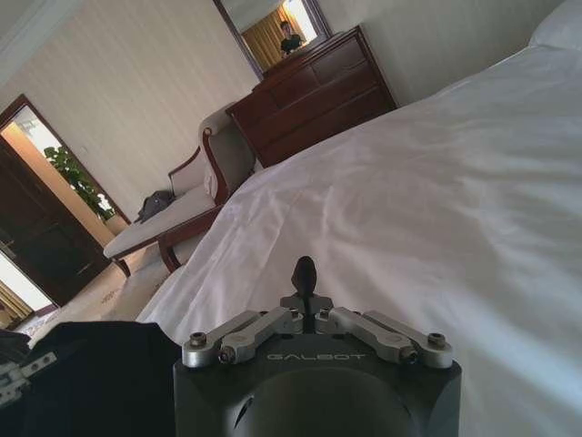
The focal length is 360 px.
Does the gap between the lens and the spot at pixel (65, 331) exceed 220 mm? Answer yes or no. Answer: yes
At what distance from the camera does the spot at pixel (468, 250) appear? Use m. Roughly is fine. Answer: about 0.42 m
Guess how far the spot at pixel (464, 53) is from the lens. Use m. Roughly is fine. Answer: about 2.66 m
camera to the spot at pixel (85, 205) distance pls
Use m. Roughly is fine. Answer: about 4.83 m
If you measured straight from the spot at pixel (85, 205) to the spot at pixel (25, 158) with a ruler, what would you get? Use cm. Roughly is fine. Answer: about 87 cm
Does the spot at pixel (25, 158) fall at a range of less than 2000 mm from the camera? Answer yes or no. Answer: no
